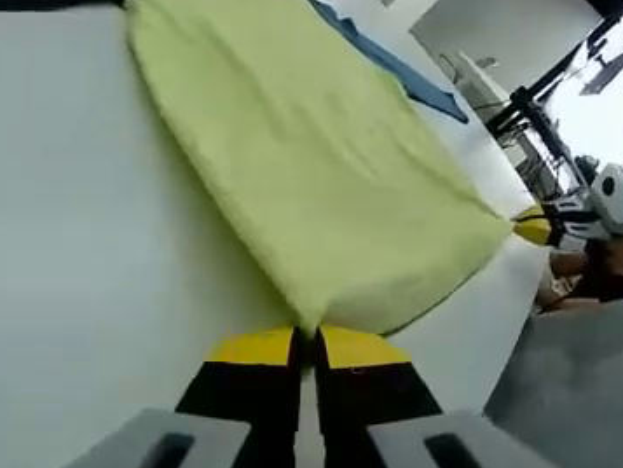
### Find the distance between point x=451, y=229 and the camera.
0.303 m

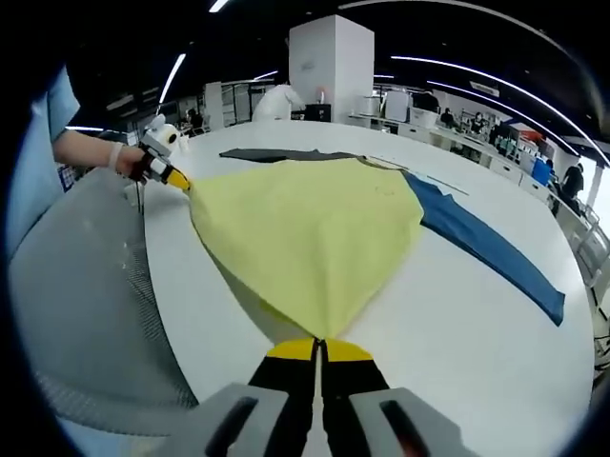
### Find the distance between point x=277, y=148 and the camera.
0.596 m

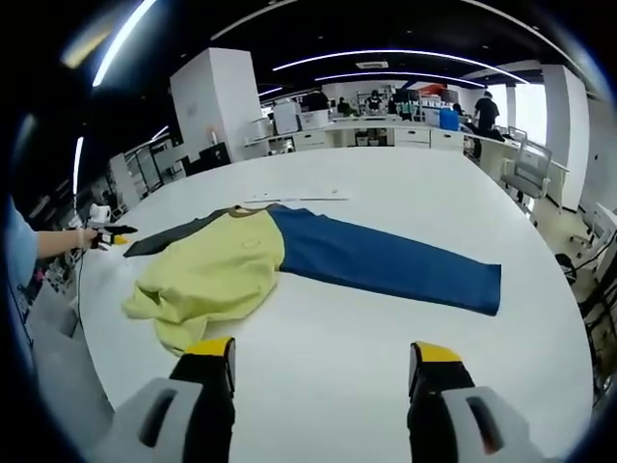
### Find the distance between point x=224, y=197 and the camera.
0.609 m

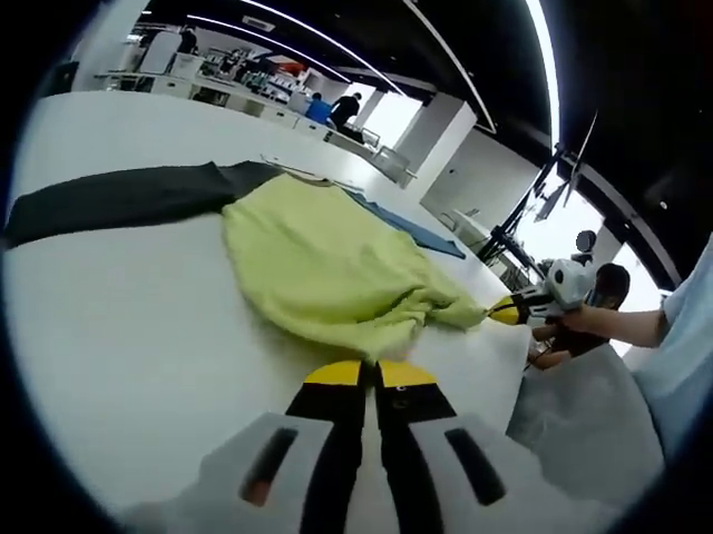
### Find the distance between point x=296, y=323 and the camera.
0.161 m

